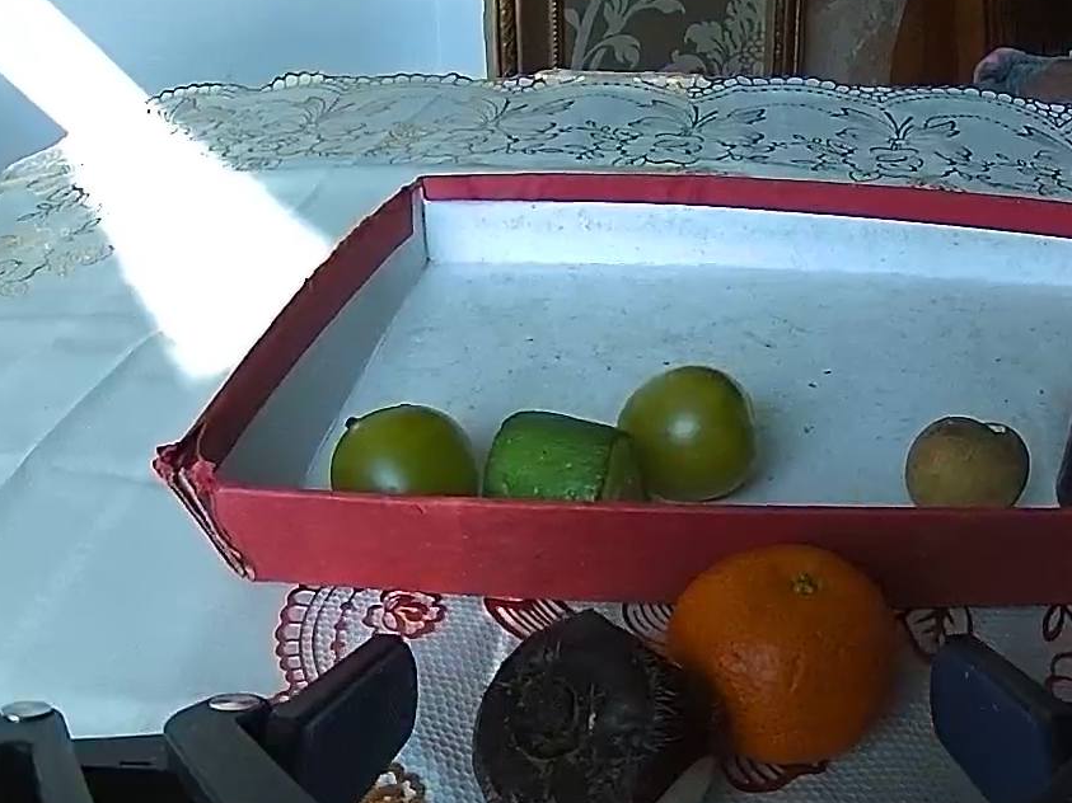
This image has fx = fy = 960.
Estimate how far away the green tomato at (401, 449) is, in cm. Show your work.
Actual span: about 3.1 cm
Edges: (335, 449), (471, 449)
Span in pixels = 471 - 335 = 136 px
Distance = focal length * actual span / span in pixels = 960 * 3.1 / 136 = 21.9 cm
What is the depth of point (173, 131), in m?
0.557
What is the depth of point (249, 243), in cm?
38.0
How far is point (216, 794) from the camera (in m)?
0.075
